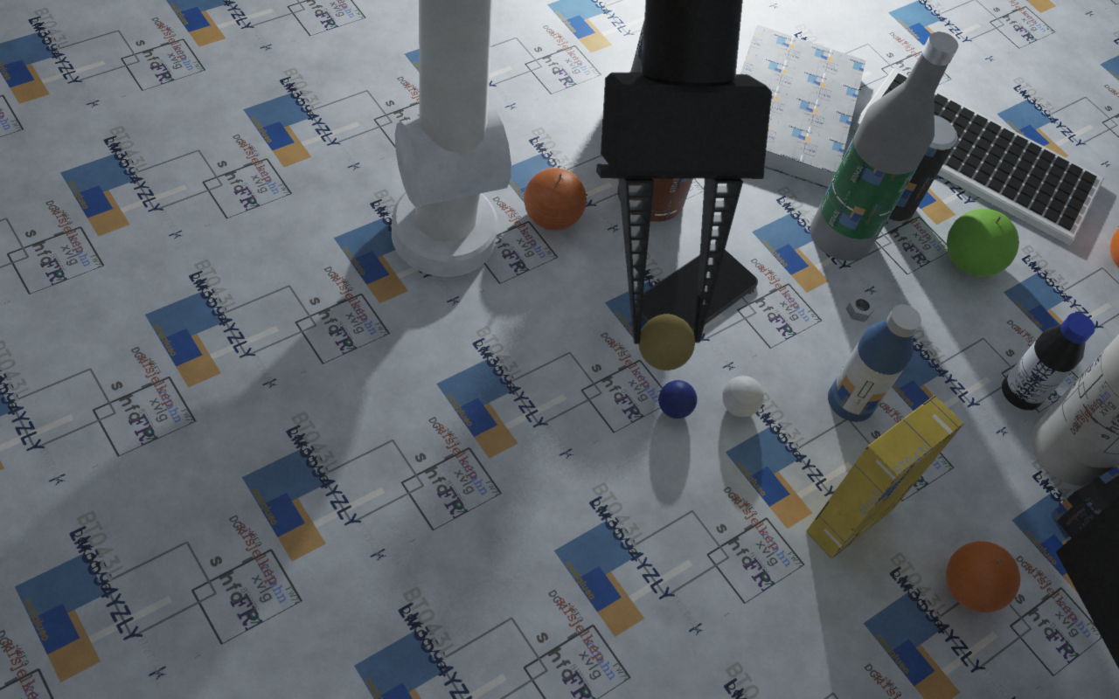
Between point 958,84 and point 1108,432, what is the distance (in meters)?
0.60

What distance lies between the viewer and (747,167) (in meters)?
0.80

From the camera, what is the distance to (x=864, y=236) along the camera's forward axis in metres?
1.39

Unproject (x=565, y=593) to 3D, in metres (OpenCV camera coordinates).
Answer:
(0.005, 0.228, 1.144)

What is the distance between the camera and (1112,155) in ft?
5.25

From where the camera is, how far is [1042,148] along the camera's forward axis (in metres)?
1.57

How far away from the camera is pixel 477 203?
1.29 m

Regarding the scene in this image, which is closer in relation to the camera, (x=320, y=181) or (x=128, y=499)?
(x=128, y=499)

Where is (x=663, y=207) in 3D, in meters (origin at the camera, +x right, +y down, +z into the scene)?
(0.119, -0.161, 1.391)

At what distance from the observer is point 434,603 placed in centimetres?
112.0

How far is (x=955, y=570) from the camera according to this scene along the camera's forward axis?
1171mm

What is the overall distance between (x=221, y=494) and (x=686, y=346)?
523 millimetres

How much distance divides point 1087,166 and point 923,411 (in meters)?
0.66

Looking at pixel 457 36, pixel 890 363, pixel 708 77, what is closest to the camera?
pixel 708 77

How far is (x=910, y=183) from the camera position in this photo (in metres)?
1.42

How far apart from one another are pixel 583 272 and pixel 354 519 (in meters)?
0.39

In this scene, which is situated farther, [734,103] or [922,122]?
[922,122]

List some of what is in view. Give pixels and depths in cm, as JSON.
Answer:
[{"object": "bottle", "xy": [882, 157], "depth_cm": 129.1}]
